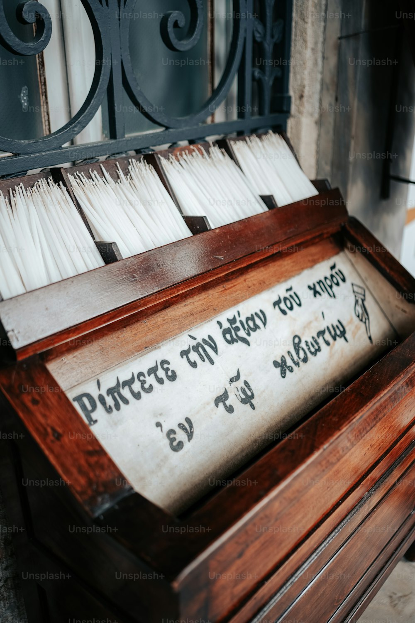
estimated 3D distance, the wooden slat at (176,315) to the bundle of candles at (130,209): 7.9 in
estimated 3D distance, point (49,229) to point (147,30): 22.7 in
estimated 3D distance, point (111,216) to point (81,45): 15.0 in
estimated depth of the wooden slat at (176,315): 46.3 in
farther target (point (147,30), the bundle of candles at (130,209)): point (147,30)
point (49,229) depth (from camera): 44.8 in
